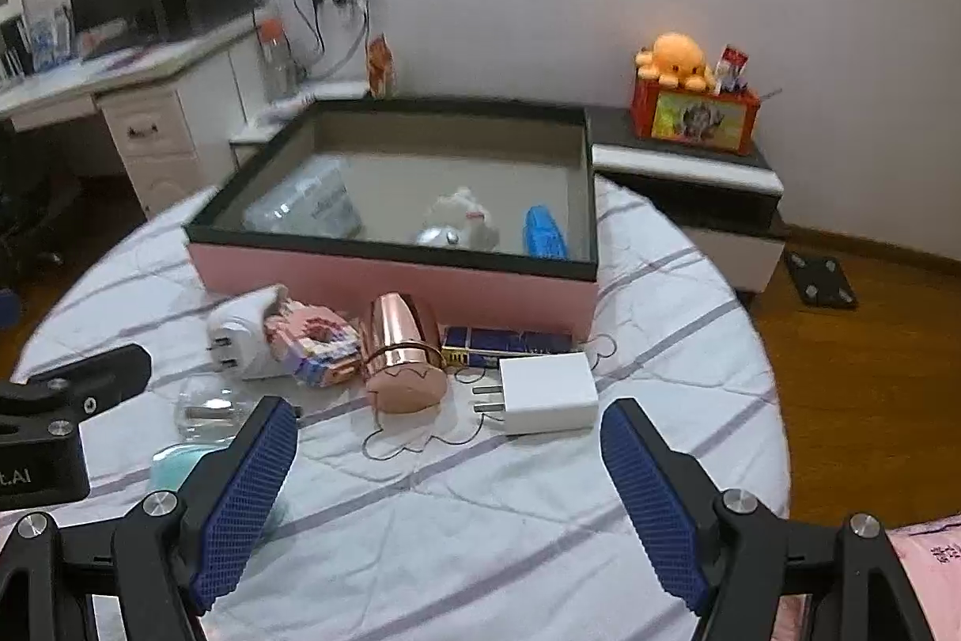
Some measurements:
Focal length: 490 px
(1) Do you know how wide the white adapter block is, in meters?
Solution: 0.05 meters
(2) Which is at a greater distance from the camera, the pink box or the white adapter block?
Solution: The pink box
